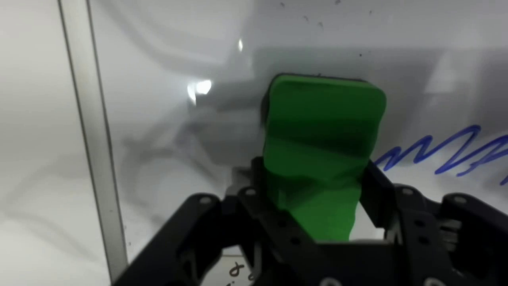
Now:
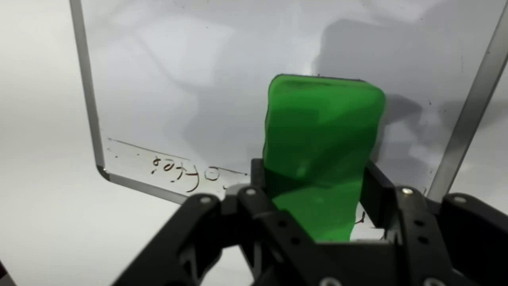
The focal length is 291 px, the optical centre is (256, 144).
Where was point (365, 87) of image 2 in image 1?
moved
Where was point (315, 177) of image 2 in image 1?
moved
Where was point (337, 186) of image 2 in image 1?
moved
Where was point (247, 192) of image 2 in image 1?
on the gripper
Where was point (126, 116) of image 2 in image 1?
hidden
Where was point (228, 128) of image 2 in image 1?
hidden
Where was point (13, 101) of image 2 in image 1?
out of view
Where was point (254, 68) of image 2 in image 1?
[428, 111]
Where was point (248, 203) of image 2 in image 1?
on the gripper
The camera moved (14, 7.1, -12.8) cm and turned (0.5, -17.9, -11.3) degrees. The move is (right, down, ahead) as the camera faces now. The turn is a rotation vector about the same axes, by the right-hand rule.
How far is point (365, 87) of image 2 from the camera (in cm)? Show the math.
In image 1: it moved, so can't triangulate
Depth ≈ 13.8 cm
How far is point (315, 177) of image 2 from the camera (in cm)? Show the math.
In image 1: it moved, so can't triangulate
Depth ≈ 15.2 cm
